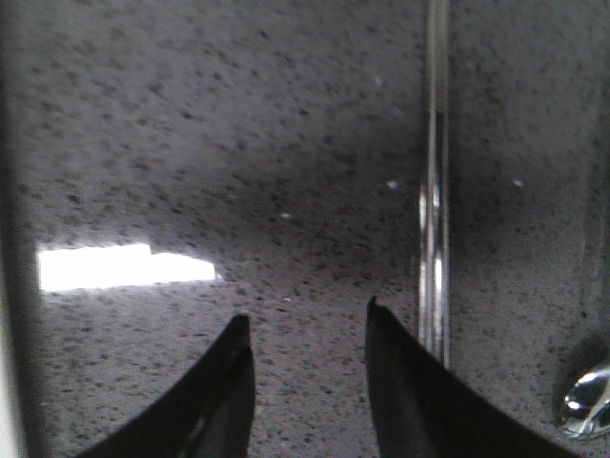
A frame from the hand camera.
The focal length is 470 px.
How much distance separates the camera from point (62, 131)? The camera sees point (62, 131) at a depth of 16.5 cm.
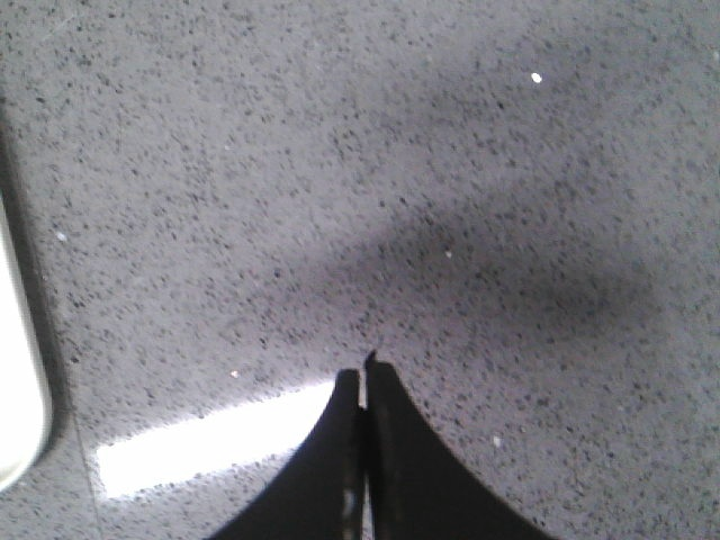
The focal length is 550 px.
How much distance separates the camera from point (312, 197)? The camera sees point (312, 197) at a depth of 24.5 cm.
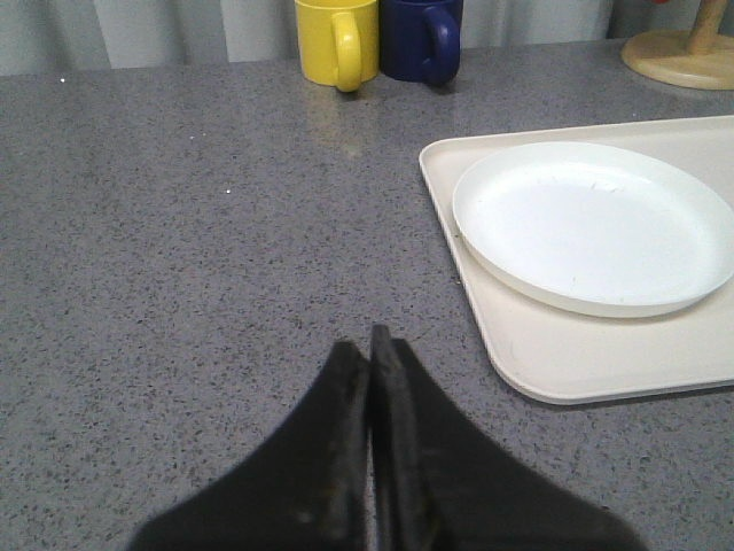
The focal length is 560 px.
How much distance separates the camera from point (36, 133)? The camera sees point (36, 133) at a depth of 53.1 cm.
